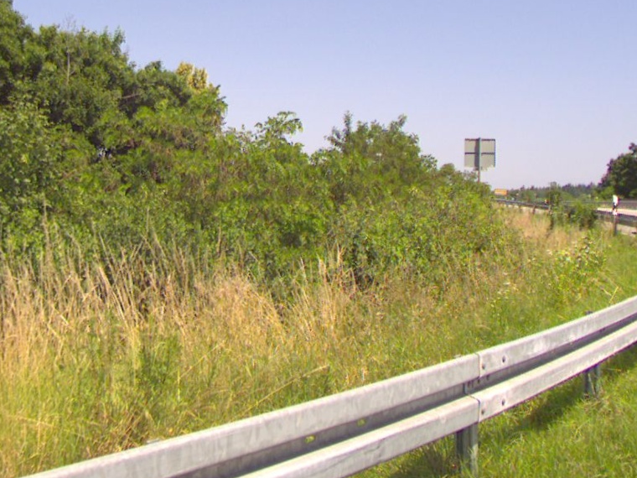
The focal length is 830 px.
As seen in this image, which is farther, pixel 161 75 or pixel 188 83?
pixel 188 83

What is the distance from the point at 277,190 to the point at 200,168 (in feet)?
7.98

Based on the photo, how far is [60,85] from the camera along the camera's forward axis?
118ft

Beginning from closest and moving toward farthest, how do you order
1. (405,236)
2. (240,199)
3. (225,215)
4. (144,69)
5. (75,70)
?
(225,215) → (240,199) → (405,236) → (75,70) → (144,69)

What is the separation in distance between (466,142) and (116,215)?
46119mm

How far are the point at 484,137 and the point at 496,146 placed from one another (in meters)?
0.93

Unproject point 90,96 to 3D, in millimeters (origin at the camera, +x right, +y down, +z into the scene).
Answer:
(-10243, -6192, 36310)

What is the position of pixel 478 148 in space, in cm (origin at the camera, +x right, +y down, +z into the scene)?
(951, -542, 5354)

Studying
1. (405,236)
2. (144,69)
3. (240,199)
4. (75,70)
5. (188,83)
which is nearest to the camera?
(240,199)

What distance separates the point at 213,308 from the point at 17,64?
90.4 feet

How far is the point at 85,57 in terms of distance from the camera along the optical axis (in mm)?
39396

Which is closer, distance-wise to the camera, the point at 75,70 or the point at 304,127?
the point at 304,127

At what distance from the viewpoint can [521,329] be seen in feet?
29.1

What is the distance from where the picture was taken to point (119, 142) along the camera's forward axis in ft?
37.0

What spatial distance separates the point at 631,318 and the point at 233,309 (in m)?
3.42

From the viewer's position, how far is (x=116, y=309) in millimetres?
8087

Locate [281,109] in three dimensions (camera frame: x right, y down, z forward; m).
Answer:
(-0.52, -1.70, 11.37)

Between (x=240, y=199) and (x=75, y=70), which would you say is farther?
(x=75, y=70)

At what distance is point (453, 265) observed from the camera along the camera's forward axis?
1236cm

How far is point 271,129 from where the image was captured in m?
11.2

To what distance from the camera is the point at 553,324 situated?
8902 millimetres

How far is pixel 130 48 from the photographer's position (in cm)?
4209

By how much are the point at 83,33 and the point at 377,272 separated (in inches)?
1399
